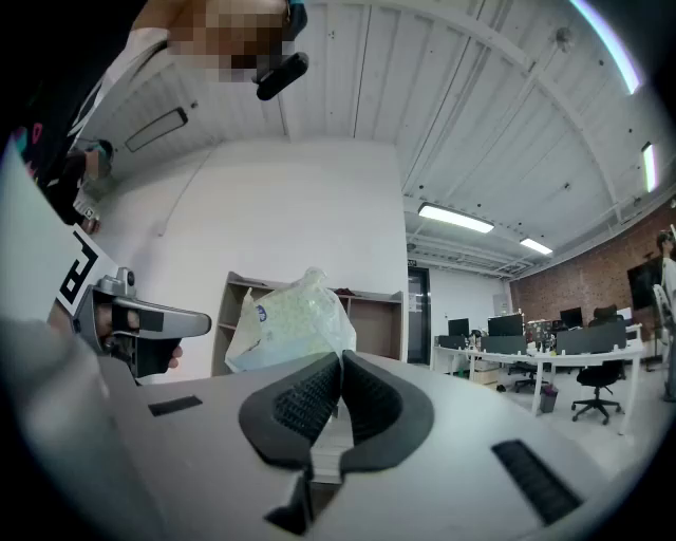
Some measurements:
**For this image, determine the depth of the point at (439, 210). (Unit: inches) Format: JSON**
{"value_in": 73.2}

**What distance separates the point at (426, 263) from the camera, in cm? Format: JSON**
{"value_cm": 393.3}

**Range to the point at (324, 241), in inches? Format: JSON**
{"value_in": 41.9}

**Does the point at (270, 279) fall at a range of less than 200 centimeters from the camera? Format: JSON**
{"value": true}

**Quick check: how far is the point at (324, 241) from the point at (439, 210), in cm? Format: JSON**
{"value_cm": 173.9}

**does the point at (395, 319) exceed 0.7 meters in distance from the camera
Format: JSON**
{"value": true}

